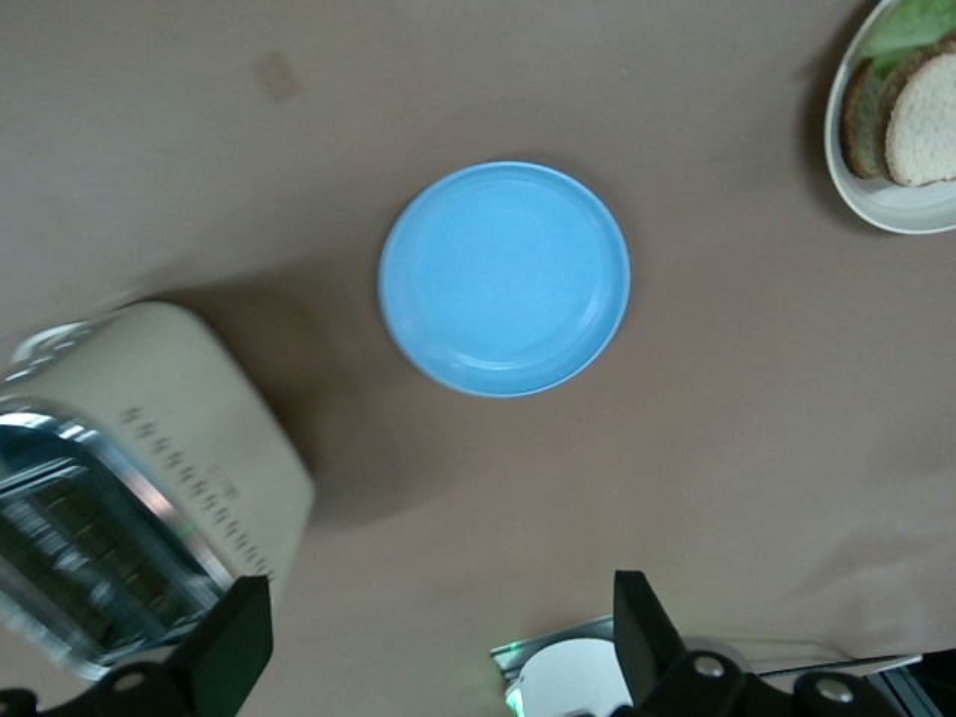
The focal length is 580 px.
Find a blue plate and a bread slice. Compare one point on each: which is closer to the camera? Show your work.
Blue plate: at (505, 272), depth ~ 47.6 cm
Bread slice: at (861, 97), depth ~ 41.7 cm
Depths: 41.7 < 47.6
Closer to the camera: bread slice
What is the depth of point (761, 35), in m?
0.413
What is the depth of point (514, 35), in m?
0.405
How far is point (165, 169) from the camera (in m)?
0.436
